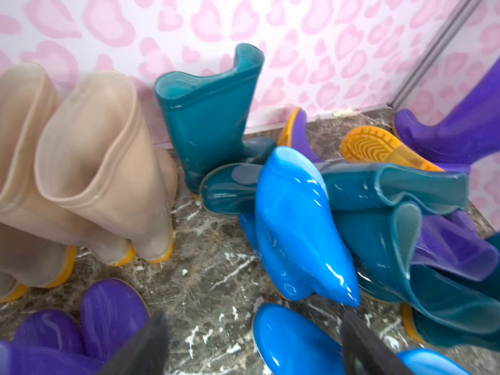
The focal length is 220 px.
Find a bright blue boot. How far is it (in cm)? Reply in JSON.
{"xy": [304, 254], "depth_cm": 25.4}
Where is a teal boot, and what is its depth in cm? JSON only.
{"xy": [204, 104], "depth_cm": 28.5}
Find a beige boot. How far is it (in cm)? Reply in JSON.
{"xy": [98, 121], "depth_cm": 26.9}
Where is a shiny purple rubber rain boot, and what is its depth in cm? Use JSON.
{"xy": [50, 328], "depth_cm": 32.1}
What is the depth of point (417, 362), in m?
0.155
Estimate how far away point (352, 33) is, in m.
0.517
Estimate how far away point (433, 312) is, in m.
0.204
